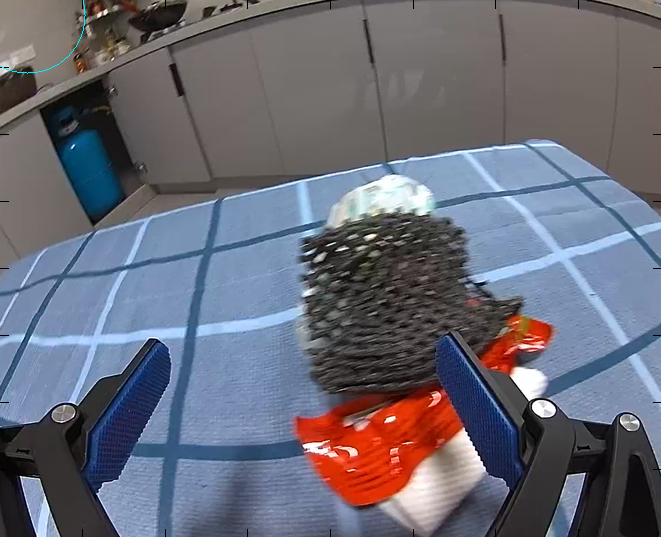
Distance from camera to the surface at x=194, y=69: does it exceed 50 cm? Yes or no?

Yes.

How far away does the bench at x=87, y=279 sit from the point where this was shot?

Roughly 34.0 cm.

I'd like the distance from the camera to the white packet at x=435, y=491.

Roughly 14.0 cm.

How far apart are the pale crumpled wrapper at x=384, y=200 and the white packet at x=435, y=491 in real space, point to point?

Roughly 18.8 cm.

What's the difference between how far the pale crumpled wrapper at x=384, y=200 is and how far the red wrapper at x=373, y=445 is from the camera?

Roughly 8.4 cm.

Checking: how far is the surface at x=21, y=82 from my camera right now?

Roughly 92.4 cm.

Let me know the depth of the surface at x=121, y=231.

Roughly 41.5 cm.

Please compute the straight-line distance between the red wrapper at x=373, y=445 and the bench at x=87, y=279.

Roughly 35.9 cm.

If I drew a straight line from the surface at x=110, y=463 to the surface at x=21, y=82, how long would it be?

Roughly 176.7 cm.

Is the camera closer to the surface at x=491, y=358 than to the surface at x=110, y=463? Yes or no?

No.

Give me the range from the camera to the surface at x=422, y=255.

Roughly 19.2 cm.

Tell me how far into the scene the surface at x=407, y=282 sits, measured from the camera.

Roughly 18.4 cm.

